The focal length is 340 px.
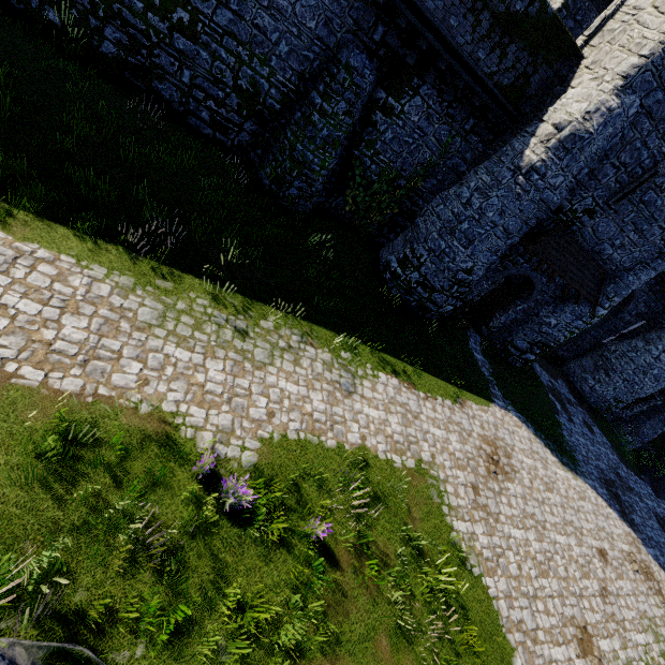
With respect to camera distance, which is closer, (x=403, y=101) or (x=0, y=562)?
(x=0, y=562)

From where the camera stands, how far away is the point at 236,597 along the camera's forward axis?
551cm

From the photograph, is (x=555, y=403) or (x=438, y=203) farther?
(x=555, y=403)

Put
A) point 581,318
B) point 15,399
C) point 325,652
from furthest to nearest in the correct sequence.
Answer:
point 581,318 > point 325,652 > point 15,399

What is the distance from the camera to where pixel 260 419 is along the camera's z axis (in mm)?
7820

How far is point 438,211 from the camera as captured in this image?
1464cm

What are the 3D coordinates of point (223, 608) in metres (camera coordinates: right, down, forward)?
(-1.69, 4.30, 5.40)

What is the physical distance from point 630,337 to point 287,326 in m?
27.5

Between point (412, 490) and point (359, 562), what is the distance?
8.60ft

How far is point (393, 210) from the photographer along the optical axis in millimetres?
16808

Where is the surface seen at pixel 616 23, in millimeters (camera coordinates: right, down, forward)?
(9664, -10534, 11497)

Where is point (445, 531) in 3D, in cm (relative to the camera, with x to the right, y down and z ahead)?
(302, 531, 918)

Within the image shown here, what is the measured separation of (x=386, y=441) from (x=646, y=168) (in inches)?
553

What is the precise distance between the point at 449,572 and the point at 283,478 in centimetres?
480

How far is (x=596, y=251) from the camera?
15.5 m

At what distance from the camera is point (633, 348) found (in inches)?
943

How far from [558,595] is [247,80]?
66.1ft

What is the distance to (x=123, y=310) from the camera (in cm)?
742

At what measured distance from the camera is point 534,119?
12875mm

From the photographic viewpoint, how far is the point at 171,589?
5.27m

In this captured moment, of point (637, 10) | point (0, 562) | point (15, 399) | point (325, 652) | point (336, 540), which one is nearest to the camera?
point (0, 562)

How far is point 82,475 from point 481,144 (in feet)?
57.0

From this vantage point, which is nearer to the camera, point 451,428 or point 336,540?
point 336,540
